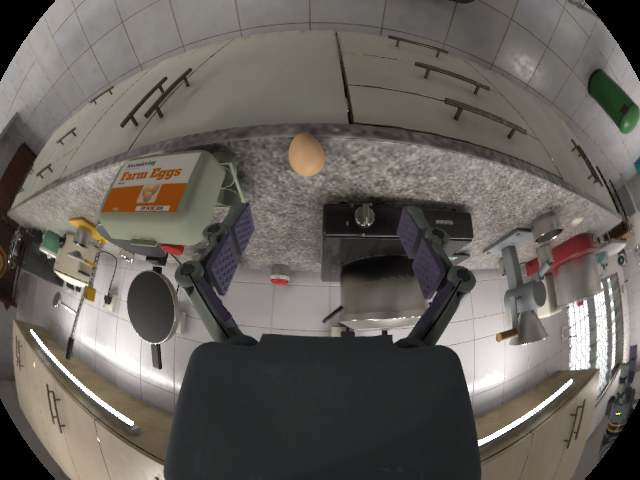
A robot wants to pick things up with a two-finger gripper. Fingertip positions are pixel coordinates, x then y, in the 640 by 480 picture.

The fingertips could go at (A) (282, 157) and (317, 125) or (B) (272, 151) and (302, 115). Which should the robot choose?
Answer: A

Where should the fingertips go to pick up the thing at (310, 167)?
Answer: [[281, 145], [334, 149]]

